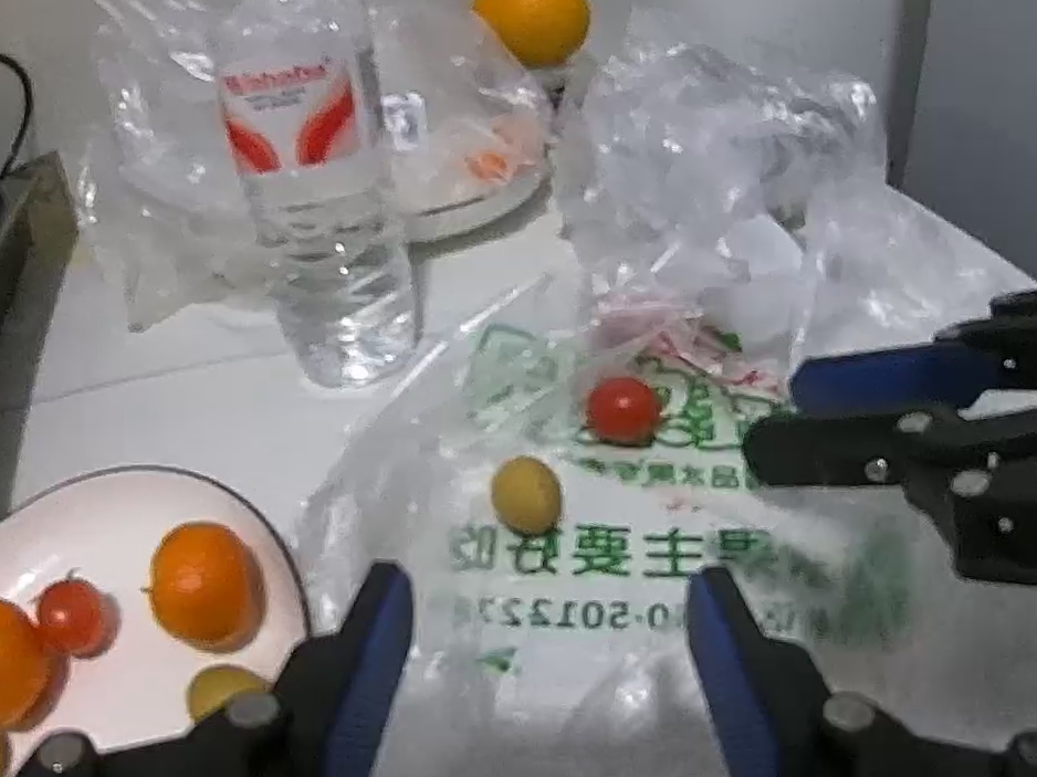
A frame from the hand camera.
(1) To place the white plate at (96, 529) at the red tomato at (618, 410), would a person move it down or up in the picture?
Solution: up
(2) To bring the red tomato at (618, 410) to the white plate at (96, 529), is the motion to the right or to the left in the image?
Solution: left
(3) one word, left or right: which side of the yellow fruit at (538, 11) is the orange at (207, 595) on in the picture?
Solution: left
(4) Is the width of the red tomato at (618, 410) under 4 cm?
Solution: Yep
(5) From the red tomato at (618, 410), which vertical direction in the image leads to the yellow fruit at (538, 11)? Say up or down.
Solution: up
